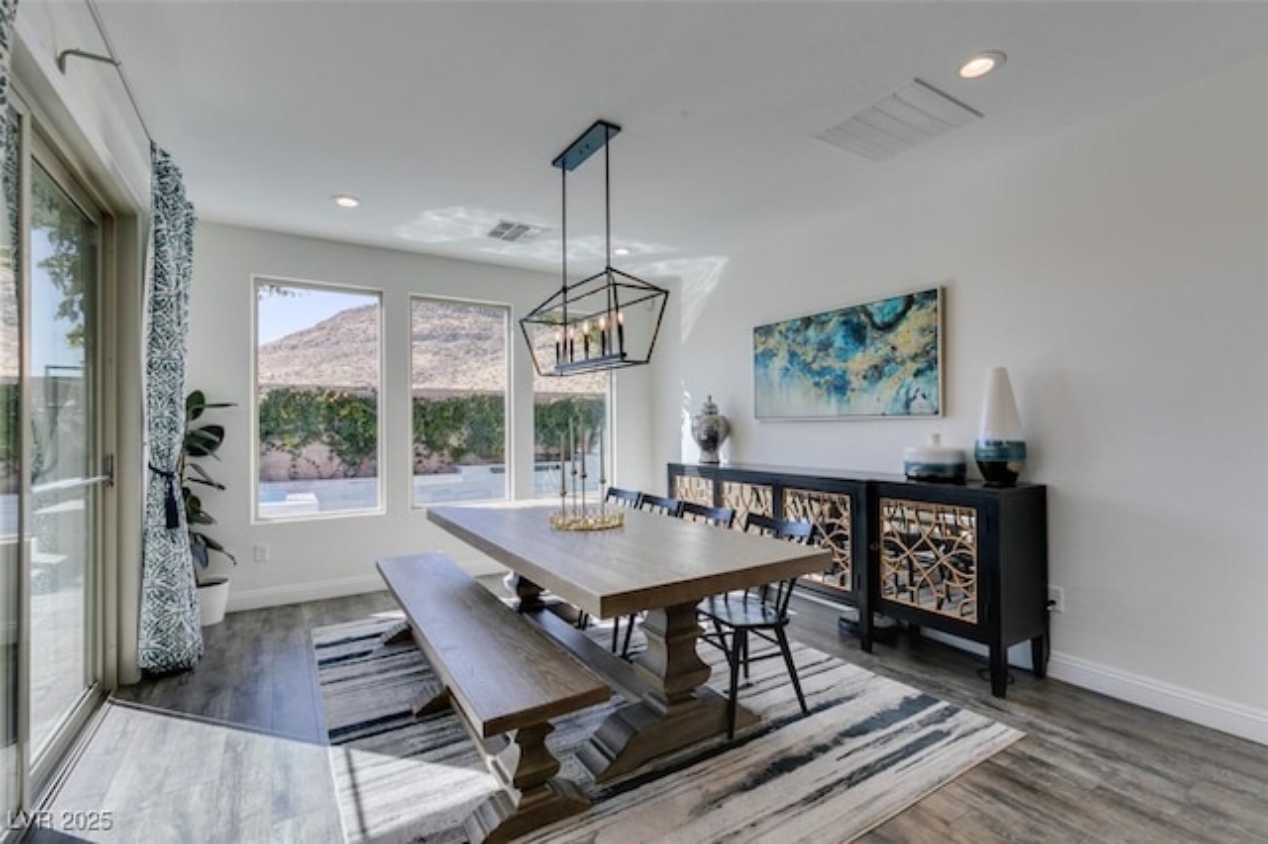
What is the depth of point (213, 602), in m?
3.877
